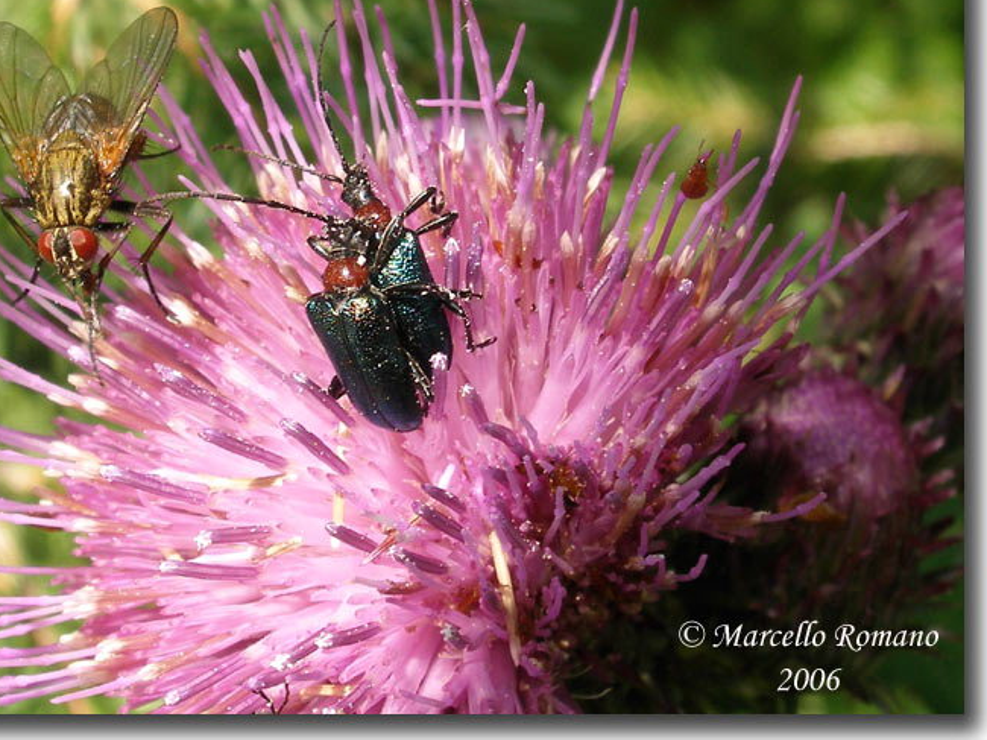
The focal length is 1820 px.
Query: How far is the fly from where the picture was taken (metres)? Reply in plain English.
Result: It's 0.080m away.
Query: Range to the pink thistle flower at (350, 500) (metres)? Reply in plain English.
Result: Roughly 0.070m from the viewpoint.
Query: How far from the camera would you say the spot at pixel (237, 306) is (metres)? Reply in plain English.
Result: 0.076m or so.
